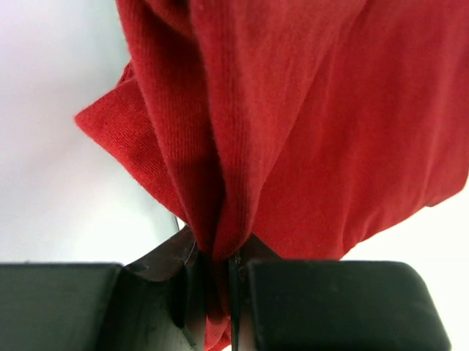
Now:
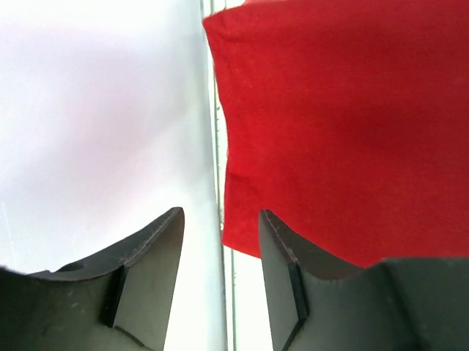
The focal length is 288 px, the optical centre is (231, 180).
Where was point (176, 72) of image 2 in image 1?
[106, 73]
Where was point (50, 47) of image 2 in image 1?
out of view
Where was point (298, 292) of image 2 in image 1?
on the gripper
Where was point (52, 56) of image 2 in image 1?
out of view
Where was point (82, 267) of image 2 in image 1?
on the gripper
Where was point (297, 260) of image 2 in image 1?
on the gripper
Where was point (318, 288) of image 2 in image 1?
on the gripper
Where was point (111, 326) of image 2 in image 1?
on the gripper
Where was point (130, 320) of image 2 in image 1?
on the gripper
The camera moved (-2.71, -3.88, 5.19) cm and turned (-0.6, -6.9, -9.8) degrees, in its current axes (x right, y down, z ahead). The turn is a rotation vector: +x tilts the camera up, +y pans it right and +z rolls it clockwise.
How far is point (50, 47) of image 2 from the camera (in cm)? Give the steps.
In image 1: out of view, so can't triangulate
Depth ≈ 20.8 cm
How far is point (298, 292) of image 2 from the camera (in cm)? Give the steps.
In image 1: it moves with the camera, so can't triangulate
Depth ≈ 6.8 cm
